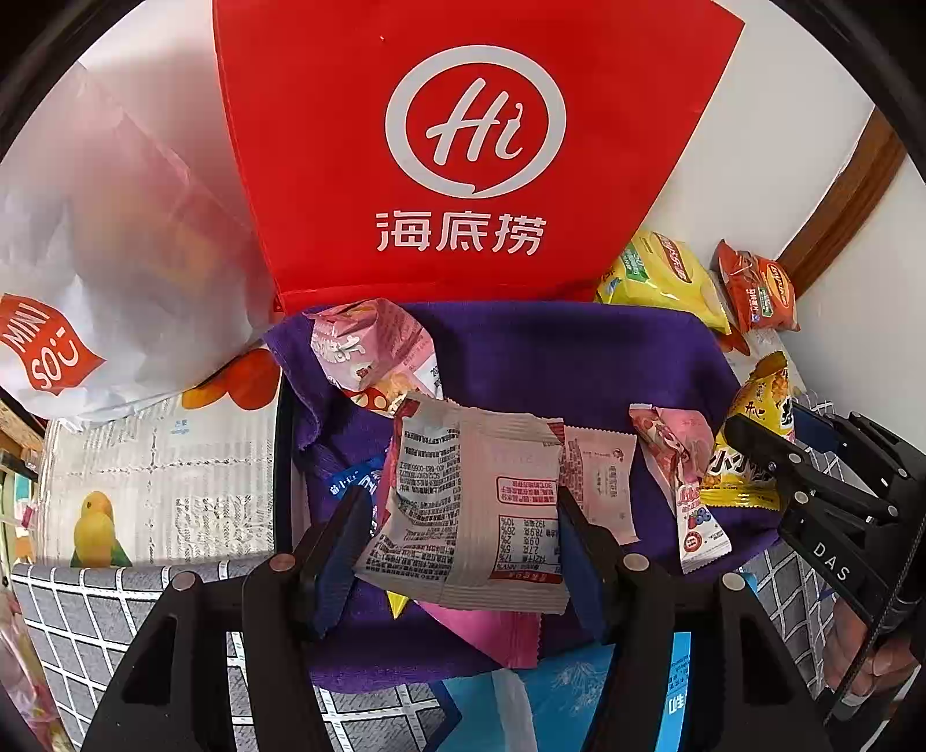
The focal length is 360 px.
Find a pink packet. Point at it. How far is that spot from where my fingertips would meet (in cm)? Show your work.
Where the fingertips would meet: pixel (455, 494), depth ≈ 13.1 cm
Pink packet: pixel (371, 348), depth ≈ 15.9 cm
Forward = object depth - fingertip depth = 15.9 - 13.1 = 2.8 cm
Right of the fingertips ≈ -3.9 cm
Down from the fingertips ≈ -5.9 cm
Total distance = sqrt(forward^2 + right^2 + down^2) = sqrt(2.8^2 + (-3.9)^2 + (-5.9)^2) = 7.6 cm
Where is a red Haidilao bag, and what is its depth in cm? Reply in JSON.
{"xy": [422, 150], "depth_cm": 13.2}
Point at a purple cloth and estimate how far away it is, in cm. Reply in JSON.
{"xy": [577, 364], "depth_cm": 24.8}
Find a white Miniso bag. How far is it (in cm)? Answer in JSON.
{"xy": [159, 293], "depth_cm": 13.4}
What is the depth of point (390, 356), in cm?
17.3
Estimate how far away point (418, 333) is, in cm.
18.5
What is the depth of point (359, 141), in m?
0.12
